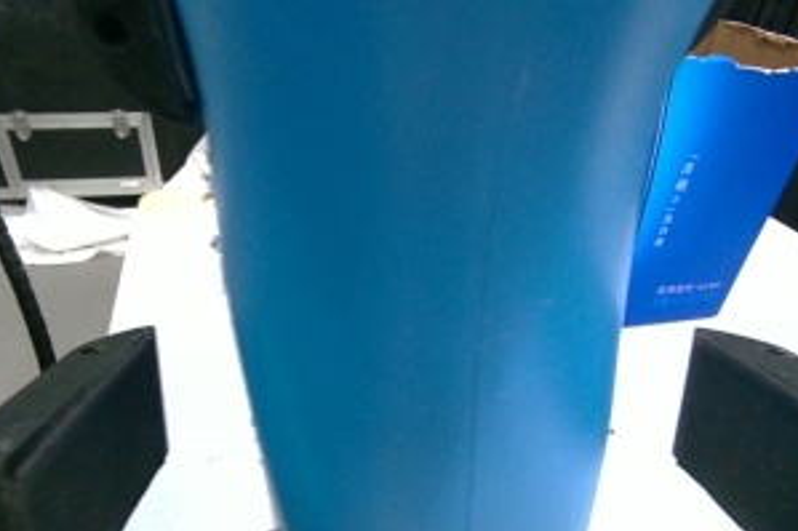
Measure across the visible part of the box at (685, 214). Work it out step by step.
True size ≈ 18.7 cm
Endpoints: (627, 325), (779, 36)
Size in the image = √((779 − 627)² + (325 − 36)²) = 327 px
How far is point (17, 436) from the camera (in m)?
0.06
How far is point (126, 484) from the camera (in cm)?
8.5
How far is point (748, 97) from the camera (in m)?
0.29
